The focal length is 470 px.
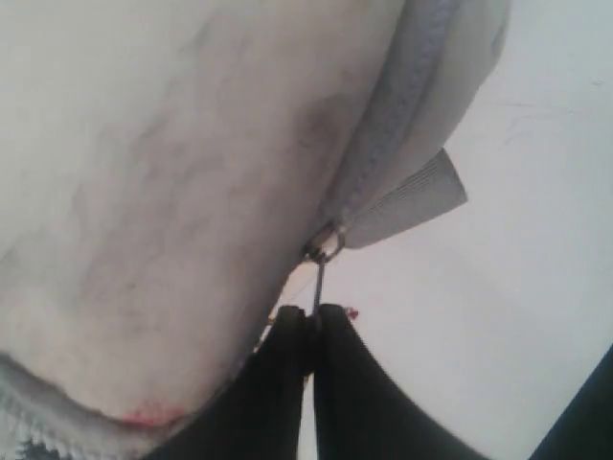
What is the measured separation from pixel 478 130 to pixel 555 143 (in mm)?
54

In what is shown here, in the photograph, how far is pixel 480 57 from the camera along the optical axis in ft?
0.879

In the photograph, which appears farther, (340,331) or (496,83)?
(496,83)

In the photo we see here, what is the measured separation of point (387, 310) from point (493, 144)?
0.119 m

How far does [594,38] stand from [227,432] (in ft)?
1.034

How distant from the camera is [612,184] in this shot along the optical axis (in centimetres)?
31.0

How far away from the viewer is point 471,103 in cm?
27.5

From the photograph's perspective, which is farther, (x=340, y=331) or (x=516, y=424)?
(x=516, y=424)

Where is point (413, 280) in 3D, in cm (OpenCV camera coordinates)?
(6.6, 4.3, 28.8)

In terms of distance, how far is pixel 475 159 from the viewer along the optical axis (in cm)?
28.2

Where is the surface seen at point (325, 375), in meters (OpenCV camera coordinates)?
(0.004, 0.032, 0.091)

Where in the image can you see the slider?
[326, 244]

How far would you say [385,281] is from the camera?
28.4 cm

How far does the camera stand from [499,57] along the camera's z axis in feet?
0.894

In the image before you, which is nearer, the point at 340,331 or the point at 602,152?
the point at 340,331

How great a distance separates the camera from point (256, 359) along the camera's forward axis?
88mm

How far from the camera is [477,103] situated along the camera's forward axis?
27.6 centimetres

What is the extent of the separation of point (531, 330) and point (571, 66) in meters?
0.167
